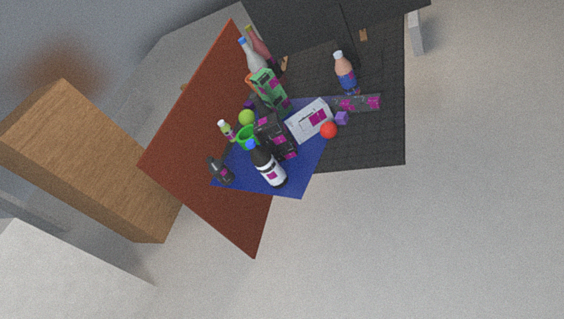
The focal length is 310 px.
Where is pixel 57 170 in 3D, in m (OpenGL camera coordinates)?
(-1.289, -0.063, -1.778)

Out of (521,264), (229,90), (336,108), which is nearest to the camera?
(336,108)

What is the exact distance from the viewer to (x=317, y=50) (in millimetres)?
1510

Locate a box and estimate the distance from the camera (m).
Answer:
(275,137), 1.032 m

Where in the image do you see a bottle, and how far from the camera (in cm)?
(220, 171), 112.1 cm

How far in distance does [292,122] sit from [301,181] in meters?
0.221

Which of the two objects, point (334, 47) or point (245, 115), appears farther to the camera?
point (334, 47)

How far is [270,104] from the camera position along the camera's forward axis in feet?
4.100

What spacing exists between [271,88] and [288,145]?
26.9 centimetres

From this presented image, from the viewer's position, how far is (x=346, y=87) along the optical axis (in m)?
1.130

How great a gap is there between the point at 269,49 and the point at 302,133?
42.0 cm

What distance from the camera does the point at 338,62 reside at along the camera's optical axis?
1071 mm

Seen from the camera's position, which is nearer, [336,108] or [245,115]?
[336,108]

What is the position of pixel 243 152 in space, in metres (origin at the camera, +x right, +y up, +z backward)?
(-0.158, 0.028, -1.260)

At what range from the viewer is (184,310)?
6.157 feet

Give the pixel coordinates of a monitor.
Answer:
[324,24]

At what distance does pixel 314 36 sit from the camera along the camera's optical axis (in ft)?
3.938

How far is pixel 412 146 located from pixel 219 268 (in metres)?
1.408

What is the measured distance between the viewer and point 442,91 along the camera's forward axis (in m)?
2.035

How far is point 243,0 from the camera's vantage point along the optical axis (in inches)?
44.93
